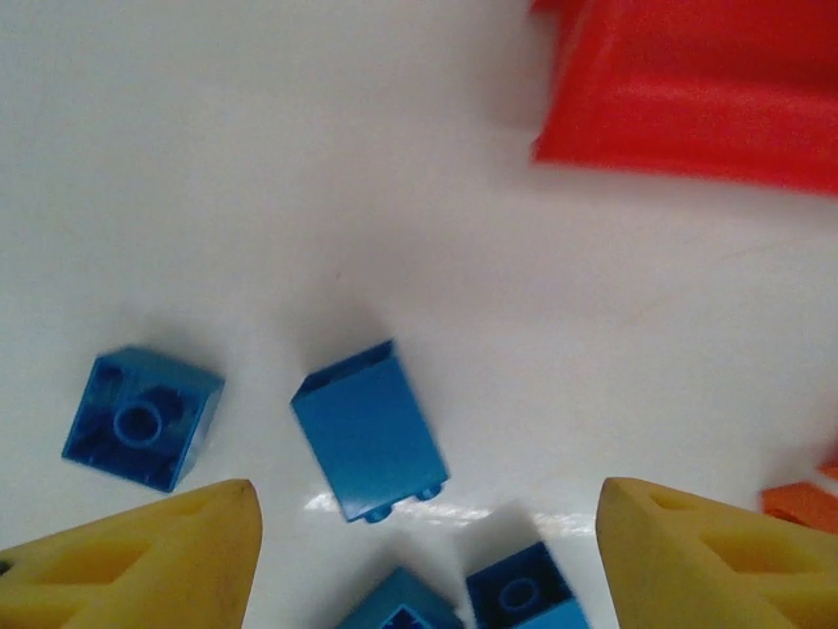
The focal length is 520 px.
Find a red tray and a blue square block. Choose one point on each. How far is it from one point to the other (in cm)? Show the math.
Red tray: pixel (709, 88), depth ≈ 12.4 cm
Blue square block: pixel (147, 406), depth ≈ 14.4 cm
Gap across the image ≈ 16.8 cm
Depth gap = 14.4 - 12.4 = 2.0 cm
Straight-line distance = sqrt(gap across the image^2 + depth gap^2) = sqrt(16.8^2 + 2.0^2) = 16.9 cm
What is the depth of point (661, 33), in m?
0.163
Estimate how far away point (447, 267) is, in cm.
16.9
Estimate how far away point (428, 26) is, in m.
0.161
